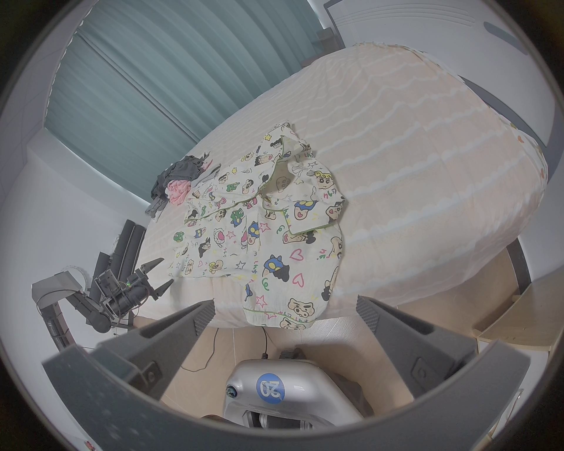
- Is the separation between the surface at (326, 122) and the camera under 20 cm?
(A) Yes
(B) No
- (B) No
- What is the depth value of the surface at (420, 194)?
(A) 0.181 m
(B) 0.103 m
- (A) 0.181 m
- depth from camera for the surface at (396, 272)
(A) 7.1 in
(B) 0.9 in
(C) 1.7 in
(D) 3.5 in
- (A) 7.1 in
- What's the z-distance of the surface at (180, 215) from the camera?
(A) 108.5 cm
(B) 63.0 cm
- (B) 63.0 cm
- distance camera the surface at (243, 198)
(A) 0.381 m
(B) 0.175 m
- (A) 0.381 m
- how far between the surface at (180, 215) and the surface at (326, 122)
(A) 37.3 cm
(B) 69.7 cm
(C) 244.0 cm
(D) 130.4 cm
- (B) 69.7 cm
